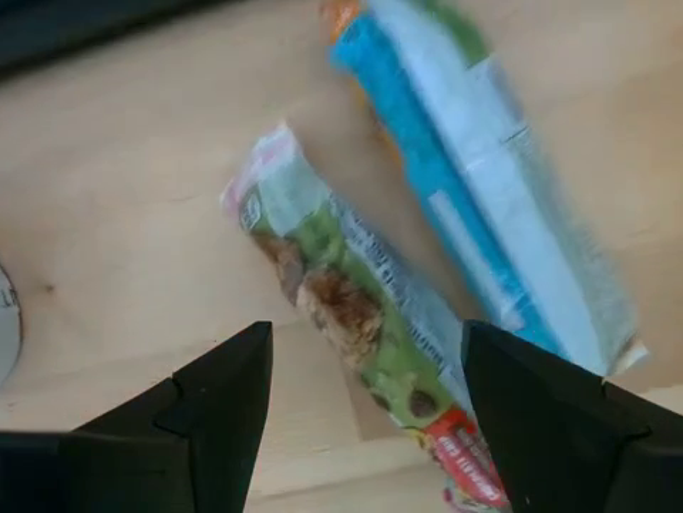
Question: How much more remote from the camera is point x=599, y=205 than point x=202, y=449?
Answer: 7.7 centimetres

Question: Report the depth value at point x=326, y=409.
Answer: 15.5 centimetres

Question: What is the distance between the camera and point x=179, y=50?
Answer: 13.4 centimetres

Question: Point x=372, y=184 closer than 6 centimetres to the lens? True or false?
Answer: false

